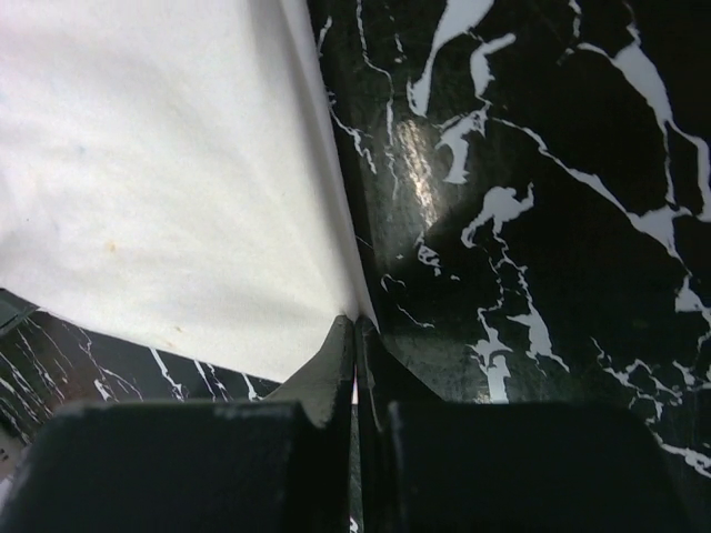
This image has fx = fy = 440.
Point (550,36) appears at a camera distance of 0.09 metres.
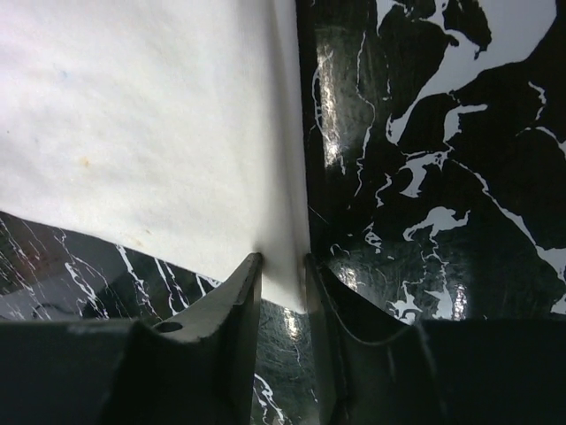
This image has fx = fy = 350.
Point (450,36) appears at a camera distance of 0.09 metres.
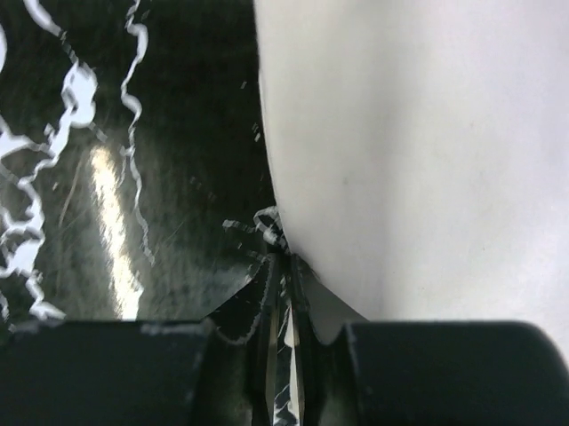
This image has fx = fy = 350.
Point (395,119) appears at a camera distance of 0.13 metres.
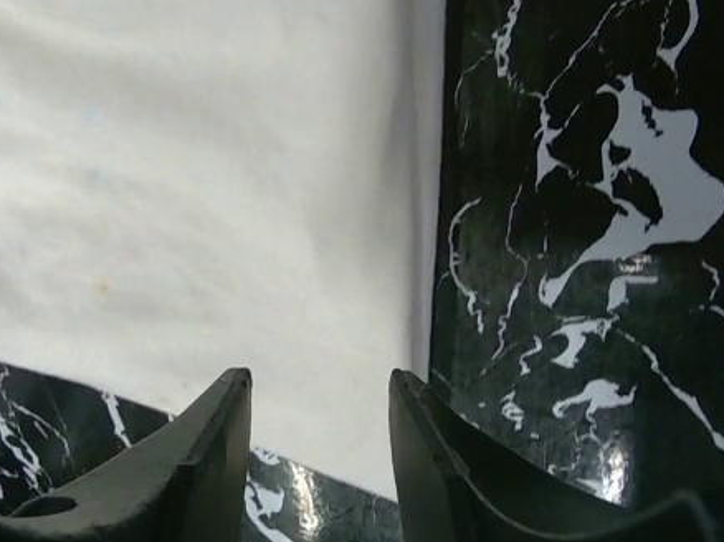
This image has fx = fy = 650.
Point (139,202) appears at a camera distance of 0.20 metres.
